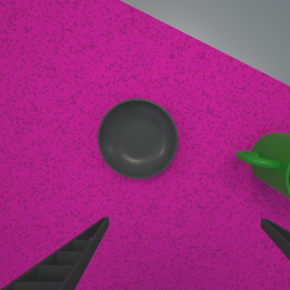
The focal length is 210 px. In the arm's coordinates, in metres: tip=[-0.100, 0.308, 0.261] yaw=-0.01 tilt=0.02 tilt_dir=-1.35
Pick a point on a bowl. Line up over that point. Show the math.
Bowl: pixel (137, 138)
Going straight down, the gripper lands at: (172, 156)
Error right in the picture ≈ -0.051 m
Error up in the picture ≈ 0.026 m
Picture right, in the arm's axes = (cos(yaw), sin(yaw)) = (cos(-0.01), sin(-0.01)) = (1.000, -0.010)
Picture up, in the arm's axes = (-sin(yaw), cos(yaw)) = (0.010, 1.000)
Move = error right × picture right + error up × picture up = -0.051 × (1.000, -0.010) + 0.026 × (0.010, 1.000) = (-0.051, 0.027) m
Target = tip + move = (-0.100, 0.308) + (-0.051, 0.027) = (-0.151, 0.335) m
Distance to move = √((-0.051)² + 0.027²) = 0.058 m
Lined up already (within 0.02 m)? 0.058 ≥ 0.02, so no
